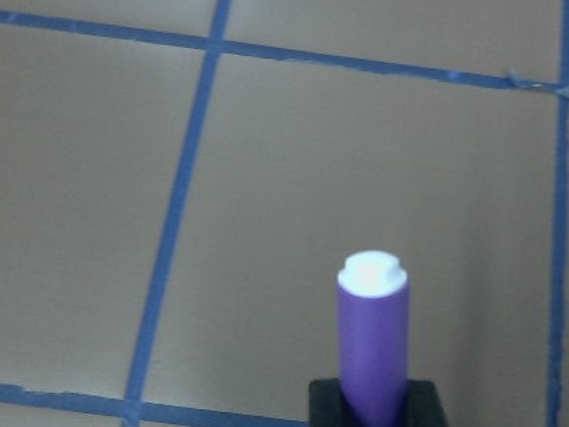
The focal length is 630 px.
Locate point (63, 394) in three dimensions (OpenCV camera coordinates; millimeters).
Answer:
(-128, 106, 382)

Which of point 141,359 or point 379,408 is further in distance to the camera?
point 141,359

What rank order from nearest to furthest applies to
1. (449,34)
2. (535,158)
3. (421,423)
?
(421,423)
(535,158)
(449,34)

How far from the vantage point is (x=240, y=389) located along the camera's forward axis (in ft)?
1.254

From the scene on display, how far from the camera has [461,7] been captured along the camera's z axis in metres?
0.481

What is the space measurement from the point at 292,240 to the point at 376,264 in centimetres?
27.7

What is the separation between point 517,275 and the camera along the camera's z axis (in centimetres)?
40.6

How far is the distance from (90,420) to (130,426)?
2.3 cm

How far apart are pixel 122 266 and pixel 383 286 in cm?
30.2

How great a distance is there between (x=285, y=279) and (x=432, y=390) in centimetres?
26.2

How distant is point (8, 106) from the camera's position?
450 millimetres

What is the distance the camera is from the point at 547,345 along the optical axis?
1.280 ft

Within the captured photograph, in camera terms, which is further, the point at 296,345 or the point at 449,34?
the point at 449,34

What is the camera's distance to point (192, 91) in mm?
454

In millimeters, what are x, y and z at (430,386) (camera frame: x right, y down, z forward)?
(34, 41, 149)

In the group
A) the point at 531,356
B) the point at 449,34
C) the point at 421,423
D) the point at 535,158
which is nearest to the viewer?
the point at 421,423

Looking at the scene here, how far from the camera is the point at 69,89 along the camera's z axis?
0.455 metres

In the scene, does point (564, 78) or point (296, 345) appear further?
point (564, 78)

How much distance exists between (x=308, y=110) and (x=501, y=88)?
0.144m

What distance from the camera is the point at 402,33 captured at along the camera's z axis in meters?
0.472

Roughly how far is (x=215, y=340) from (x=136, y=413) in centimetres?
6.1

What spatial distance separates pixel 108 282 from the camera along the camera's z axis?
1.331 ft

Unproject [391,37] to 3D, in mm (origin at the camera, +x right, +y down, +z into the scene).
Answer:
(81, -133, 471)
